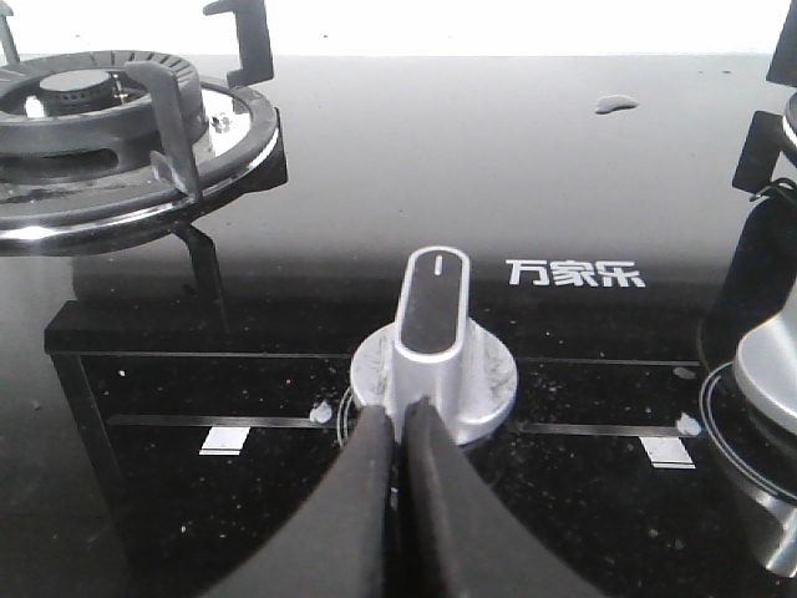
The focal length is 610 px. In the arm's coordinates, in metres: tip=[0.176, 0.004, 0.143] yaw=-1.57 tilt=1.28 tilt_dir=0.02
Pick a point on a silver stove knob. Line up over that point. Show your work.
Silver stove knob: at (433, 356)
Spot straight below the gripper: (400, 543)
Error right in the picture ≈ 0.007 m
Error up in the picture ≈ 0.015 m
Picture right, in the arm's axes = (cos(yaw), sin(yaw)) = (cos(-1.57), sin(-1.57)) = (0.001, -1.000)
Picture up, in the arm's axes = (-sin(yaw), cos(yaw)) = (1.000, 0.001)
Move = error right × picture right + error up × picture up = 0.007 × (0.001, -1.000) + 0.015 × (1.000, 0.001) = (0.015, -0.007) m
Goal = tip + move = (0.176, 0.004) + (0.015, -0.007) = (0.191, -0.003) m
Distance to move = √(0.015² + (-0.007)²) = 0.017 m
Lined up before the move (within 0.02 m)? 0.017 < 0.02, so yes
